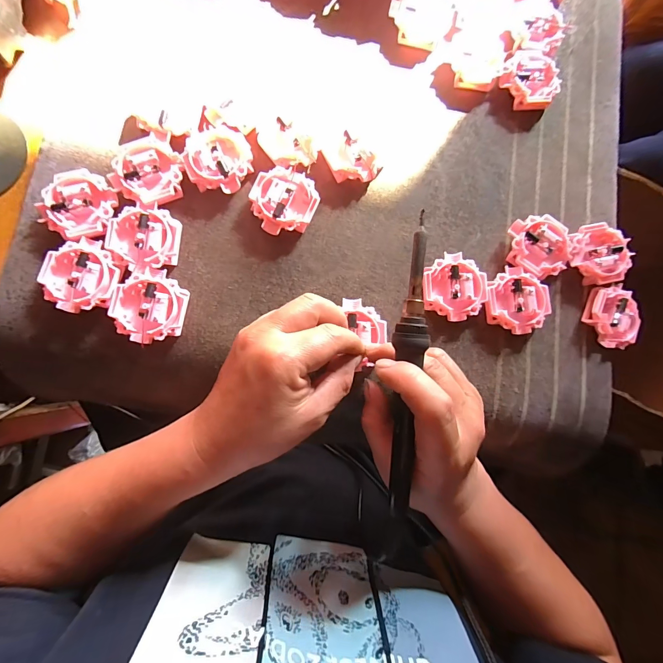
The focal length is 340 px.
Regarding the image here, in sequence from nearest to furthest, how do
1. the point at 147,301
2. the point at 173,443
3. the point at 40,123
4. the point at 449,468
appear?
the point at 449,468 → the point at 173,443 → the point at 147,301 → the point at 40,123

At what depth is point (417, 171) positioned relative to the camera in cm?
30.1

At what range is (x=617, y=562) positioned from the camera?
0.96 m

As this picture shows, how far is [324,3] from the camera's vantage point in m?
0.31

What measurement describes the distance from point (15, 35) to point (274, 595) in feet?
1.59

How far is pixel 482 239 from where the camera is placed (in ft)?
0.99

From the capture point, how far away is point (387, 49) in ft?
1.02

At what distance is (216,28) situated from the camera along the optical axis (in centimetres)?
30.0

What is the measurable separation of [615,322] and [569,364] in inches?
2.06

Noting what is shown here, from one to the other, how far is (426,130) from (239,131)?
0.16m

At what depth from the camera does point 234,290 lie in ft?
0.90

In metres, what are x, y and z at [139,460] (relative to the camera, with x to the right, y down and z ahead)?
(-0.126, 0.084, 0.228)

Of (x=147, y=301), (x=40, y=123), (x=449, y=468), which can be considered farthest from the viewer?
(x=40, y=123)

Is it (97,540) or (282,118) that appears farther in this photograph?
(282,118)

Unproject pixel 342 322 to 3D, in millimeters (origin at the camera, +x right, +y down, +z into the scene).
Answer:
(8, -7, 242)

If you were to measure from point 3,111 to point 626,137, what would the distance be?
0.91 meters

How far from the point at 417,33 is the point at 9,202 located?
0.38 metres

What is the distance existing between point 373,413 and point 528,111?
1.037 feet

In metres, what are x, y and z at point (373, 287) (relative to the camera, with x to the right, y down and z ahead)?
(0.035, -0.037, 0.285)

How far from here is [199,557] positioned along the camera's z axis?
251 mm

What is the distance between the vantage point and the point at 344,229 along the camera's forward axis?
0.29 m

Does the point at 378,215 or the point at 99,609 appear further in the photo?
the point at 378,215

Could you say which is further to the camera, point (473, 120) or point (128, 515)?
point (473, 120)
